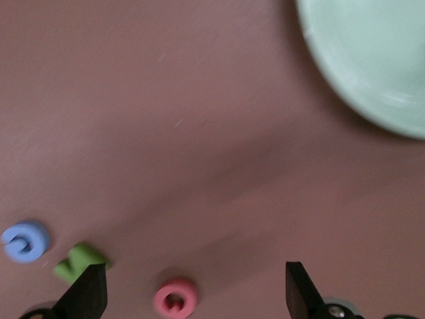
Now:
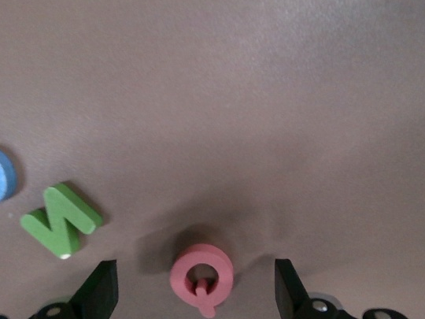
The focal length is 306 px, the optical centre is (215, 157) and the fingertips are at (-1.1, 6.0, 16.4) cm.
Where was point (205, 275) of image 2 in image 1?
[179, 298]
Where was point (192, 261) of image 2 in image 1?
[168, 290]
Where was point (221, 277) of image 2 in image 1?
[188, 299]
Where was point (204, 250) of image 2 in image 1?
[178, 282]
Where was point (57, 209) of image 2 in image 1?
[79, 260]
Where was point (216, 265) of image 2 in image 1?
[186, 292]
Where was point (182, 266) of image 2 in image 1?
[162, 294]
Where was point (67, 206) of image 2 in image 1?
[85, 257]
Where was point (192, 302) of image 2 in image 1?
[167, 317]
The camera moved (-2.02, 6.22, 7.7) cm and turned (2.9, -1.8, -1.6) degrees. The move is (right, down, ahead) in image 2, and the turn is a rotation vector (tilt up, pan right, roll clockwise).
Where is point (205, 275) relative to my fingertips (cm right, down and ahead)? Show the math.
Match in image 1: (179, 298)
Lens distortion: small
With the camera's turn undone = (179, 298) rotated by (-2.9, 1.8, 1.6) degrees = (184, 316)
Shift in y = 316 − 275 = 41 px
Pixels from centre = 316 − 157 = 159 px
Depth = (focal length × move down − pixels from centre × move ahead) / shift = (306 × 6.22 − 159 × 7.7) / 41 = (1903.32 − 1224.3) / 41 = 679.02 / 41 = 16.6 cm
Right of the camera = (x − centre x) × depth / focal length = (205 − 215) × 16.6 / 306 = -0.5 cm
Down from the camera = (y − centre y) × depth / focal length = (275 − 157) × 16.6 / 306 = 6.4 cm
Offset = (right, down, depth) − fingertips = (-0.5, 6.4, 16.6) − (-1.1, 6.0, 16.4) = (0.6, 0.4, 0.2) cm
Between the fingers? yes
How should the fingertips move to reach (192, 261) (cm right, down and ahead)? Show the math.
Match in image 1: (168, 290)
Lens distortion: small
With the camera's turn undone = (168, 290) rotated by (-2.9, 1.8, 1.6) degrees = (173, 307)
Shift in y = 307 − 261 = 46 px
Pixels from centre = 307 − 157 = 150 px
Depth = (focal length × move down − pixels from centre × move ahead) / shift = (306 × 6.22 − 150 × 7.7) / 46 = (1903.32 − 1155) / 46 = 748.32 / 46 = 16.3 cm
Right of the camera = (x − centre x) × depth / focal length = (192 − 215) × 16.3 / 306 = -1.2 cm
Down from the camera = (y − centre y) × depth / focal length = (261 − 157) × 16.3 / 306 = 5.5 cm
Offset = (right, down, depth) − fingertips = (-1.2, 5.5, 16.3) − (-1.1, 6.0, 16.4) = (-0.1, -0.5, -0.1) cm
Between the fingers? yes
